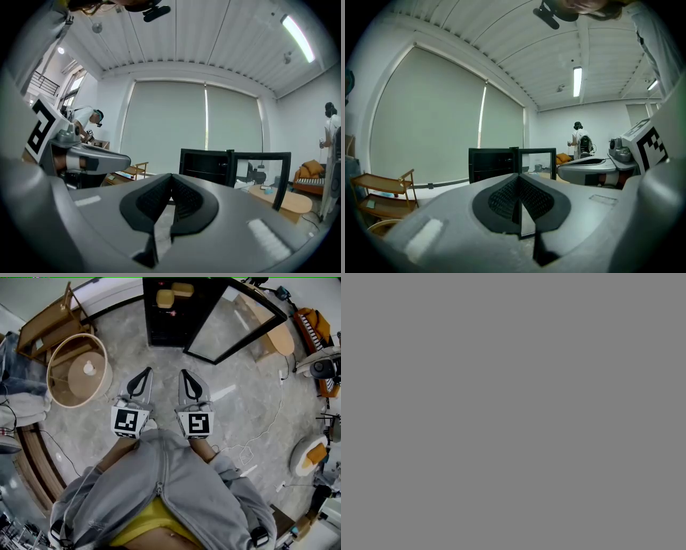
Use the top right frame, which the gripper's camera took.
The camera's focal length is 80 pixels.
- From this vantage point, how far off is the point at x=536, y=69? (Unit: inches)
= 64.9
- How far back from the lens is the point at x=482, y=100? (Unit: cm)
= 157.7
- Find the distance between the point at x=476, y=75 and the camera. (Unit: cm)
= 142.9
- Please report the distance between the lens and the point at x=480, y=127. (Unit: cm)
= 151.9
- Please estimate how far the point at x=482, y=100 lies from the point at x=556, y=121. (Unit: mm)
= 2923
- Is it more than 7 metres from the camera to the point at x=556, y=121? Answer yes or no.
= no
